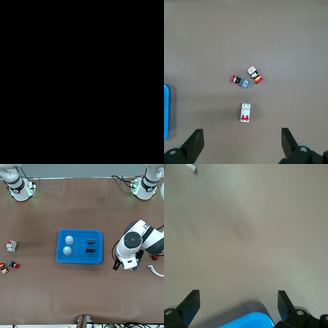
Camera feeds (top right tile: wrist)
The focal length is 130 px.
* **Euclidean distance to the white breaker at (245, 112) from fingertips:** 384 mm
